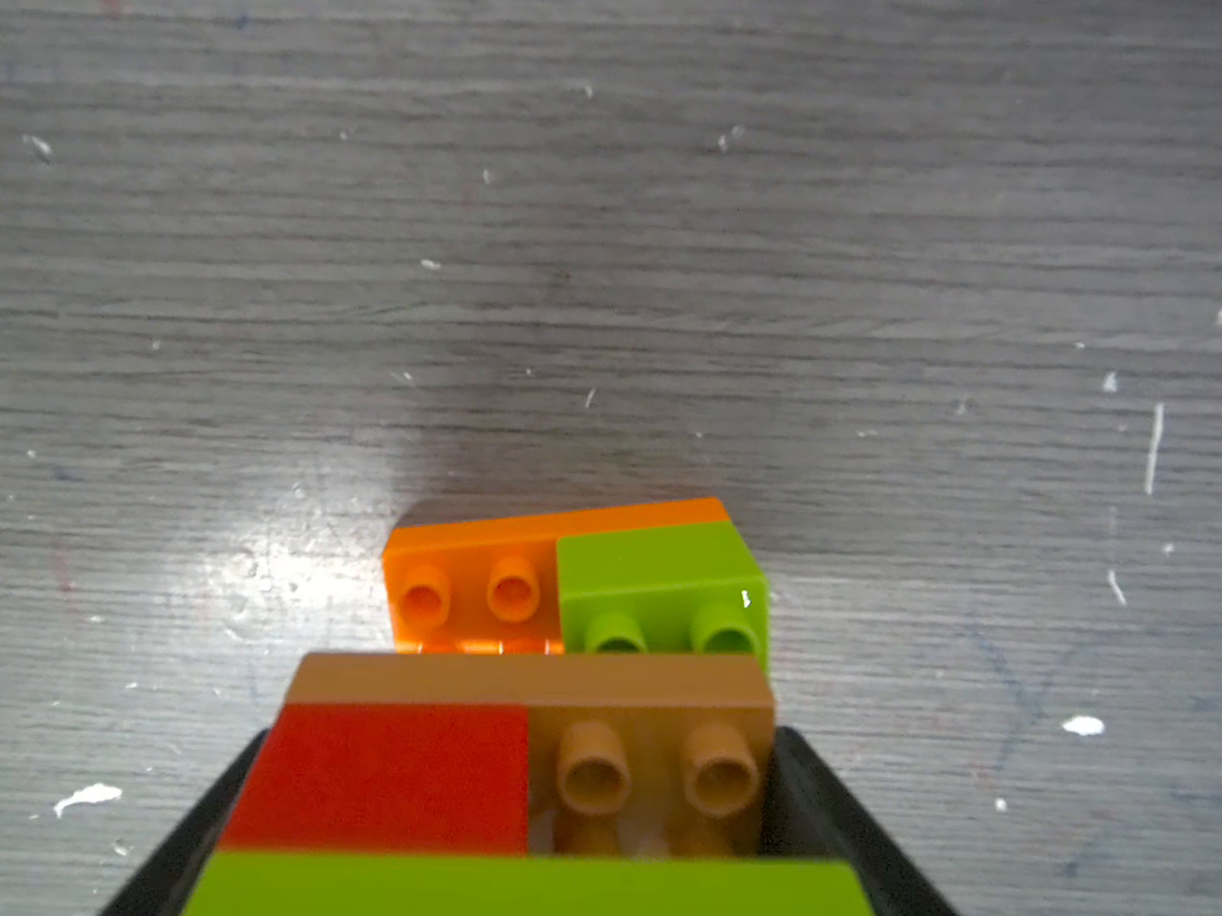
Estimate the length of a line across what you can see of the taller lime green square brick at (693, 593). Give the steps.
Real size ≈ 3.1 cm
Opposite edges: (559, 593), (767, 593)
Apparent size = 767 - 559 = 208 px
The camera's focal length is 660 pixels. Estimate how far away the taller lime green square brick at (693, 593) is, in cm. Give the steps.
Depth = focal length · real size / apparent size = 660 · 3.1 / 208 = 9.8 cm
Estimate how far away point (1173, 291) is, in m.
0.112
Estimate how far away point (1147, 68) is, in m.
0.104
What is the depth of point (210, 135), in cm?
11.0
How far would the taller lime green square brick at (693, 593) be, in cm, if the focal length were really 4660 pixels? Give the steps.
Depth = focal length · real size / apparent size = 4660 · 3.1 / 208 = 69.5 cm
